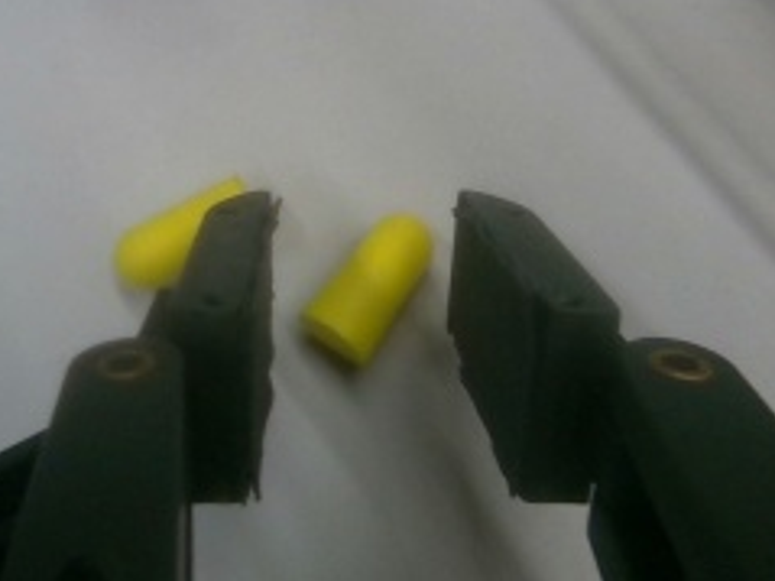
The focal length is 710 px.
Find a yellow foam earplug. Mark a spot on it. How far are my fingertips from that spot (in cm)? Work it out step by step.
Where the fingertips would meet: at (356, 238), depth ≈ 11.2 cm
Yellow foam earplug: at (351, 313), depth ≈ 10.5 cm
Forward = object depth − fingertip depth = 10.5 − 11.2 = -0.7 cm
Right of the fingertips ≈ -0.1 cm
Down from the fingertips ≈ 1.1 cm
Total distance = √(forward² + right² + down²) = √((-0.7)² + (-0.1)² + 1.1²) = 1.3 cm
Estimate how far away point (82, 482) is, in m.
0.052
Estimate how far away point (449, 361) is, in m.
0.114
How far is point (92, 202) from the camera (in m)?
0.126
